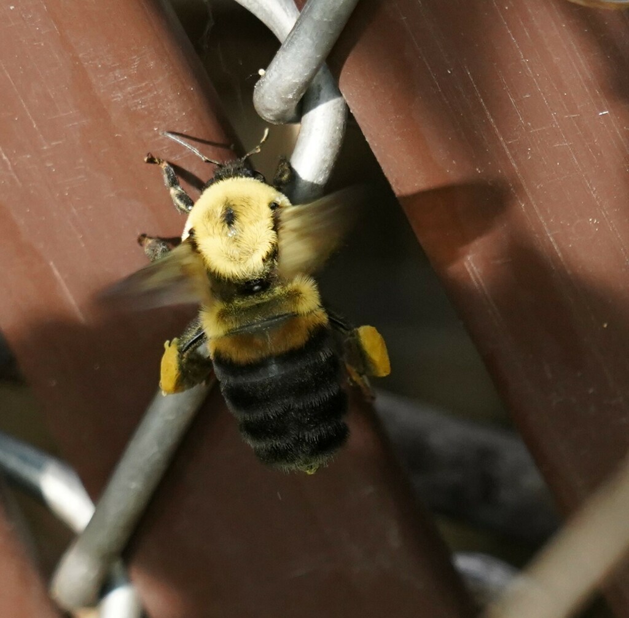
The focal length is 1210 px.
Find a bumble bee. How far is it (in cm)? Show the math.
Pixel: (261, 309)
Edge pixels: (178, 135), (319, 465)
Span in pixels = sqrt((319 - 178)**2 + (465 - 135)**2) = 359 px
True span ~ 2.3 cm
Distance = focal length * true span / span in pixels = 1210 * 2.3 / 359 = 7.8 cm
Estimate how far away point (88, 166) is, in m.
0.076
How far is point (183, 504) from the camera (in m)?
0.078
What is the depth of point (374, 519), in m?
0.078
